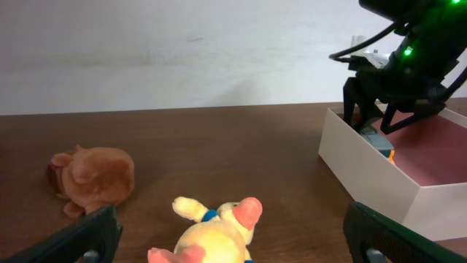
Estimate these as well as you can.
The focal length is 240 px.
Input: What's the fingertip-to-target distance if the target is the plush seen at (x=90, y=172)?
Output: 25.9 cm
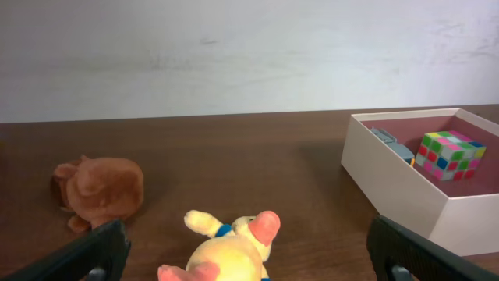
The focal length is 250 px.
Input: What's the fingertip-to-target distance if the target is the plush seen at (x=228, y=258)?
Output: 12.6 cm
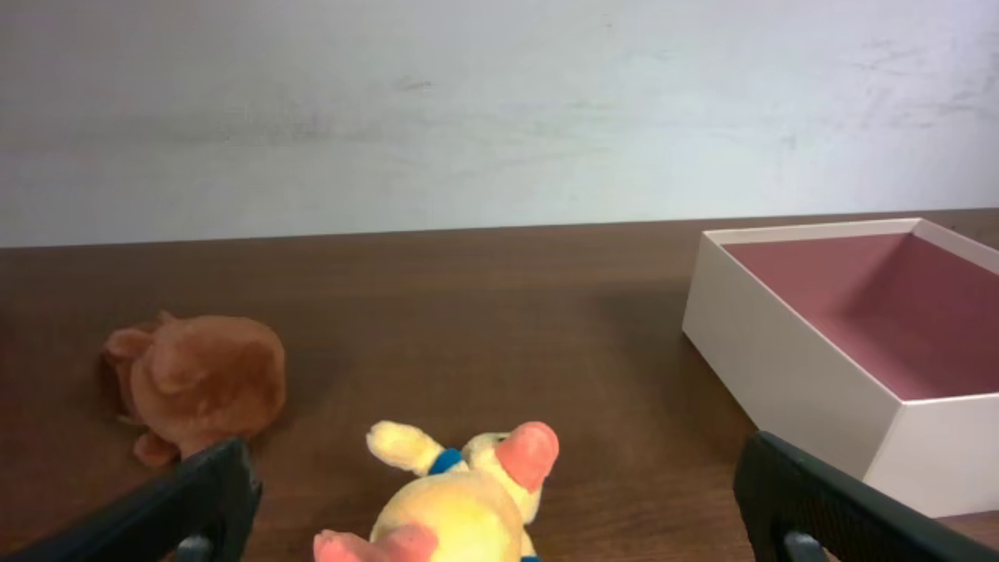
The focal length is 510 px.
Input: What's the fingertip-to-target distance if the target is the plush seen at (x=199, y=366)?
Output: 25.9 cm
